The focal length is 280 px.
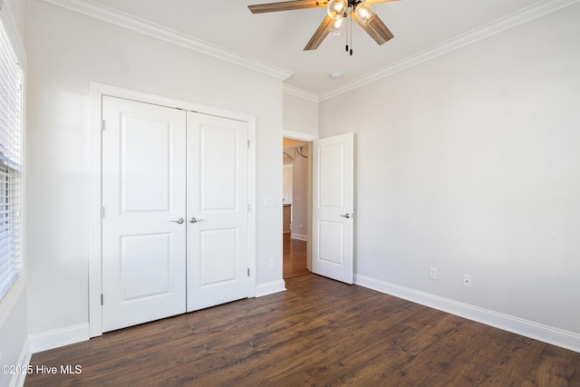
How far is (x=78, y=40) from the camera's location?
230 cm

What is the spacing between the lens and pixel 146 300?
2.59 metres

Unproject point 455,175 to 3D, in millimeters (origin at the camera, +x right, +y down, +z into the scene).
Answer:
(1729, -189, 2885)

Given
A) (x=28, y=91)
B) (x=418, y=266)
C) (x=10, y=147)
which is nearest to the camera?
(x=10, y=147)

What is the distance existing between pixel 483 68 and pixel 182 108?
300cm

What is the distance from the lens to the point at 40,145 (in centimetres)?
213

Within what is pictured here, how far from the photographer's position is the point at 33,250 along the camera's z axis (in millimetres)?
2100

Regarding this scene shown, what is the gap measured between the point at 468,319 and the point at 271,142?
9.35 ft

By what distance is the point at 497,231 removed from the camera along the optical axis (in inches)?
102

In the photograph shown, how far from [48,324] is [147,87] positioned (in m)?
2.15

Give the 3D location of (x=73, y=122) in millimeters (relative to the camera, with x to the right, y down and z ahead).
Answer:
(-1776, -581, 2268)

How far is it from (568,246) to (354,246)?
2.17 m

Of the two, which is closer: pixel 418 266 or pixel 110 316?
pixel 110 316

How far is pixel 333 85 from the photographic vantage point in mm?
3996

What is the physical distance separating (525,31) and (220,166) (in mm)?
3129

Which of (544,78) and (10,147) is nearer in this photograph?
(10,147)

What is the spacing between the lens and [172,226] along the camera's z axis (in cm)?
272

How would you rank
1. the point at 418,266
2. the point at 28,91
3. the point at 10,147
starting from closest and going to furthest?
the point at 10,147 < the point at 28,91 < the point at 418,266

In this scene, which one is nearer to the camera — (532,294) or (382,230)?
(532,294)

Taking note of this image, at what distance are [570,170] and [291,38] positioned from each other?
270 centimetres

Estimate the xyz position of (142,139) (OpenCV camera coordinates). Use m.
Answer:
(-1.37, -0.51, 2.57)

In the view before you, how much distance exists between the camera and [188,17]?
2.51m

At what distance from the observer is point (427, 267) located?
3.11 metres
